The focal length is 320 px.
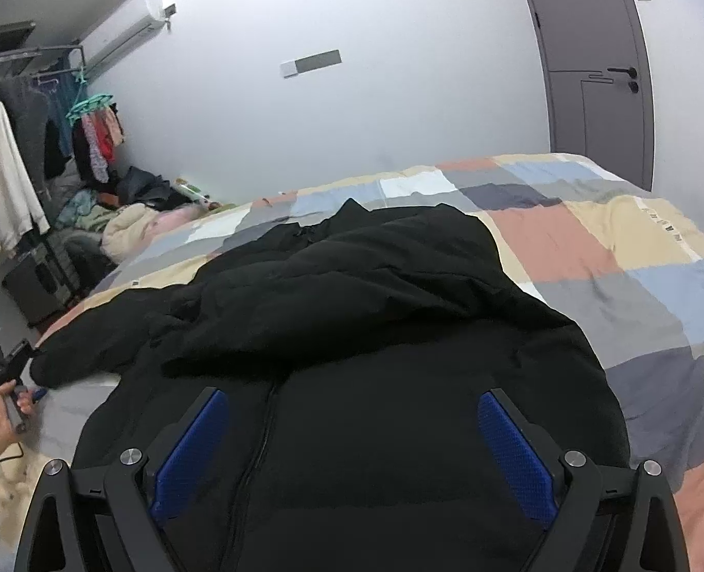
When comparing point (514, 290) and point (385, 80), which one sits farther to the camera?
point (385, 80)

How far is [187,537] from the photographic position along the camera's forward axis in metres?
0.143

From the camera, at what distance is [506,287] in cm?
28.8

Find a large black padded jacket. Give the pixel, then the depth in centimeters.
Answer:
(352,317), 28.6 centimeters

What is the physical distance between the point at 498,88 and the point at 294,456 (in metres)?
2.035

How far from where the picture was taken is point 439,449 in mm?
188

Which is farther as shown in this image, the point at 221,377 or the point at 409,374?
the point at 221,377

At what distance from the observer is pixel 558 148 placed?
1.537 metres

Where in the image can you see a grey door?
(595, 61)

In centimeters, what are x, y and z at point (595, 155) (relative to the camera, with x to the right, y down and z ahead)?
(127.4, -70.6, 118.6)

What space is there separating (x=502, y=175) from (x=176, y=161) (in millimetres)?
1954

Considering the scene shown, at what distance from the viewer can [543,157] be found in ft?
2.631

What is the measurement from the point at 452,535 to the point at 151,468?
0.159 meters

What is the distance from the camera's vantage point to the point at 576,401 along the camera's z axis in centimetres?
19.2

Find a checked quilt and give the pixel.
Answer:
(635, 265)

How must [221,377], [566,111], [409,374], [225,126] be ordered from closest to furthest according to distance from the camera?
[409,374] → [221,377] → [566,111] → [225,126]

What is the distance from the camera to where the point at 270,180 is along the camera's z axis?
187.1cm

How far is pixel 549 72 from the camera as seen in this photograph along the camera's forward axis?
1.294 metres

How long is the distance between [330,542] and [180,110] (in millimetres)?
2204

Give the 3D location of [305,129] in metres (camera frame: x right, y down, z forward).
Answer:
(-0.269, -0.927, 1.694)
